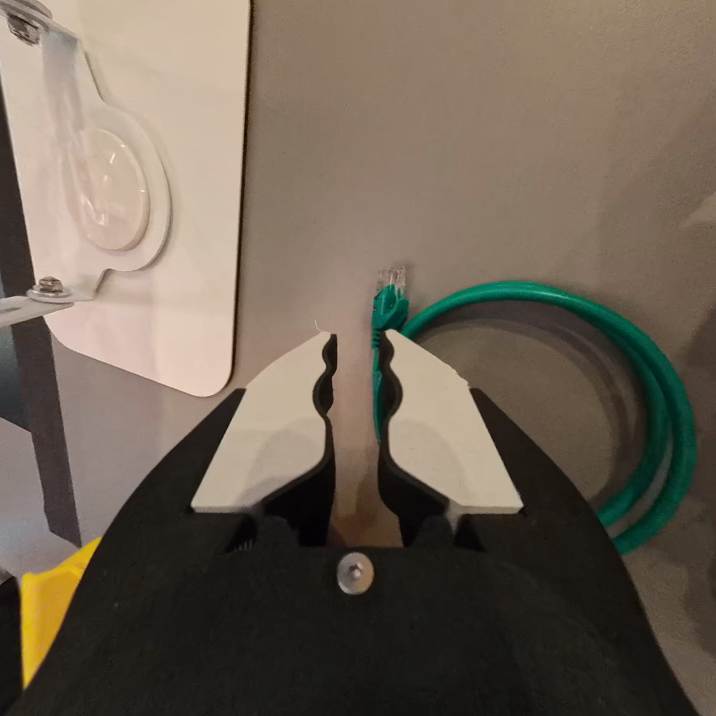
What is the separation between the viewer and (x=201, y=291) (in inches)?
7.15

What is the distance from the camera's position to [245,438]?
77 millimetres

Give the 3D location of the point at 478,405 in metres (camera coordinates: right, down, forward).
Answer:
(0.034, 0.014, 0.088)

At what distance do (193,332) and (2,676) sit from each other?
3.899 feet

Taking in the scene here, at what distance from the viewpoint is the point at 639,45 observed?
0.103 meters

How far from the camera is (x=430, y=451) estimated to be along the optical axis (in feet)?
0.242

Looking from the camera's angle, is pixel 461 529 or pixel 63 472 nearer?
pixel 461 529

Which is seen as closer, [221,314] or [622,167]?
[622,167]

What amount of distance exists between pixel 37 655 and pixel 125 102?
284 mm

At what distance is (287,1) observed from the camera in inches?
5.16

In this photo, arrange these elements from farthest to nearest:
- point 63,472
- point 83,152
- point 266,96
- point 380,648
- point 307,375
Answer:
point 63,472 > point 83,152 > point 266,96 > point 307,375 > point 380,648

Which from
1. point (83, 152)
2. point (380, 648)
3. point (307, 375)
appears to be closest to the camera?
point (380, 648)

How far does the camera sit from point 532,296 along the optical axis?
123mm

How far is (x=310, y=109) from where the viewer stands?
140 millimetres

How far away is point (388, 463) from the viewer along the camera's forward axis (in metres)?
0.071

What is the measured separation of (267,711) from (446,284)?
0.140 metres

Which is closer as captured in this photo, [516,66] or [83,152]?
[516,66]

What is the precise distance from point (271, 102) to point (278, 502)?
0.171 m

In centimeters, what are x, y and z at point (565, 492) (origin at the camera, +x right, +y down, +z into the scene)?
(4.4, 2.9, 6.5)

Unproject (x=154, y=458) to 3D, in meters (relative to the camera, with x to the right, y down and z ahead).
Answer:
(-0.162, 0.080, 0.244)

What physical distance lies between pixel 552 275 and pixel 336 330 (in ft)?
0.333

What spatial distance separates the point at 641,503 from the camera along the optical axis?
14.1 cm
